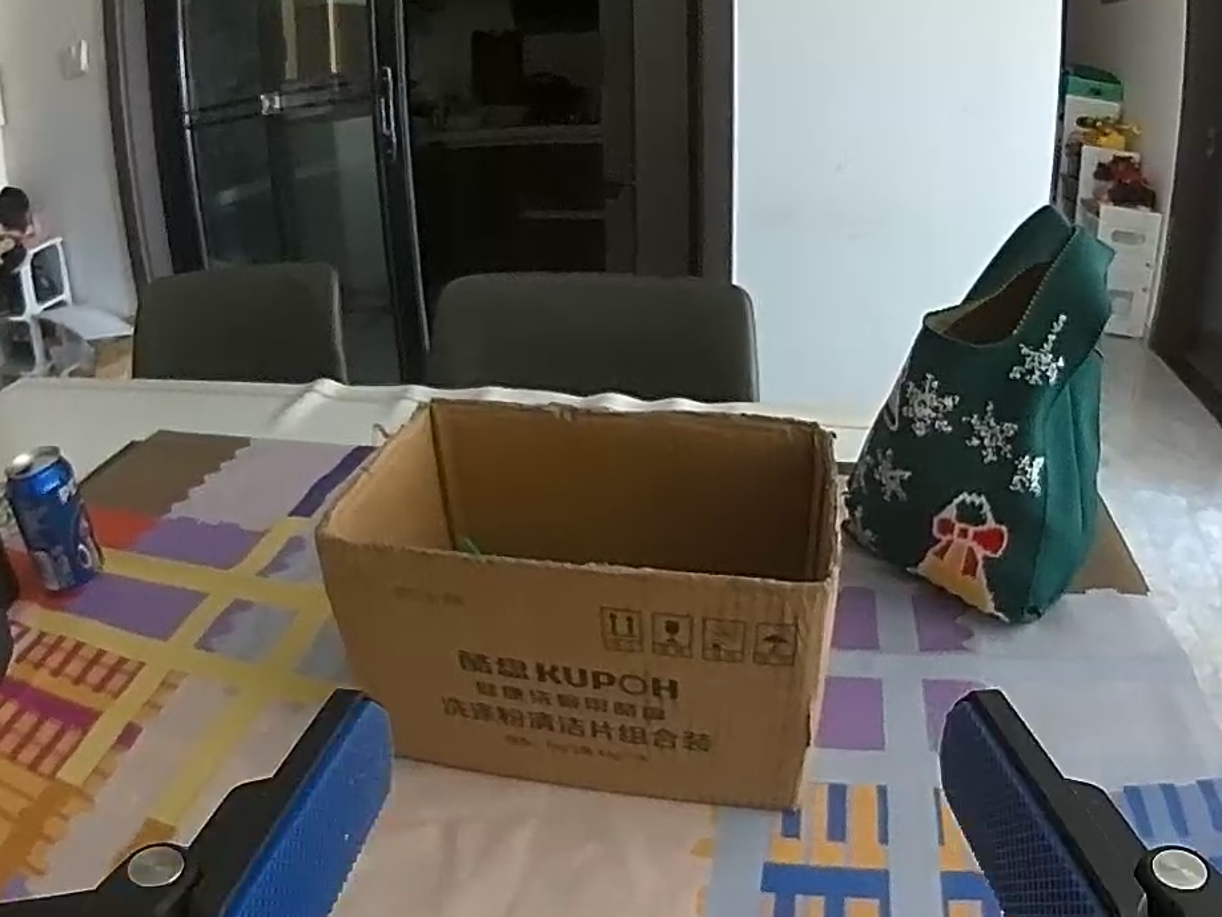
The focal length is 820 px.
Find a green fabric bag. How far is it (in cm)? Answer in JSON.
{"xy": [989, 458], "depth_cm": 47.5}
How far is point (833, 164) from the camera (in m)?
1.403
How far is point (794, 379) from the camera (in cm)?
161.8
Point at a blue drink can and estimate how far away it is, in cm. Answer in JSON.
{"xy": [53, 518], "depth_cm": 50.4}
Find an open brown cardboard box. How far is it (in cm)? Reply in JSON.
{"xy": [590, 618], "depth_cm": 33.5}
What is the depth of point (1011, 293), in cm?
48.0
